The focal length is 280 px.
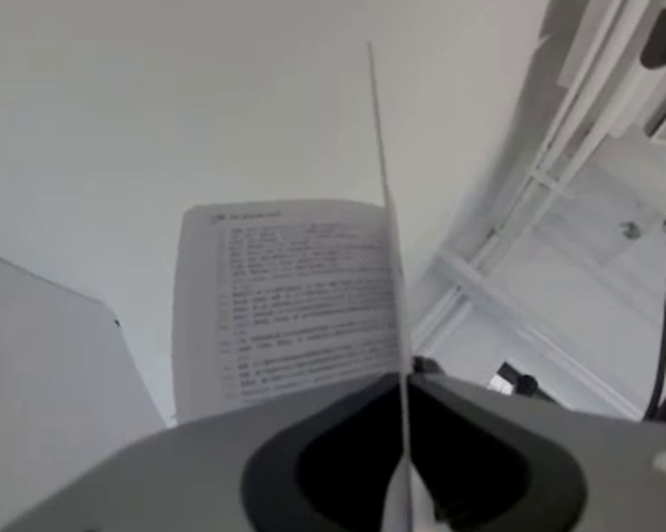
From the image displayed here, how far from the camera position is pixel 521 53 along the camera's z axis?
83.4 cm

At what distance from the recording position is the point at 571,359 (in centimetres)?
155.4

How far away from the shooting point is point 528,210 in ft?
5.71

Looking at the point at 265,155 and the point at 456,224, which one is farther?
the point at 456,224

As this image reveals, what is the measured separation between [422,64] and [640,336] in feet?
9.81

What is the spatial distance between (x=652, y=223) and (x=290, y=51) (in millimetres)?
2560

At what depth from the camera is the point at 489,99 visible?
92.9 cm

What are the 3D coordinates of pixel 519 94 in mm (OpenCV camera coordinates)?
(947, -914, 1112)

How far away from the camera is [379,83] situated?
1.767 ft

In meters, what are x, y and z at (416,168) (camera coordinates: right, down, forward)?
(0.290, -0.346, 0.929)

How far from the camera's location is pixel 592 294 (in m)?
1.83

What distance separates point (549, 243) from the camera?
80.38 inches

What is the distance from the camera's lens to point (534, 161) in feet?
4.61

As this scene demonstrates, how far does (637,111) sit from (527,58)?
0.61 m

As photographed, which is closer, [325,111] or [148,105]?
[148,105]

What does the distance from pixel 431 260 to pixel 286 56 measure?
1.83 m

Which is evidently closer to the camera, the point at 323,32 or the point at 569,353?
the point at 323,32
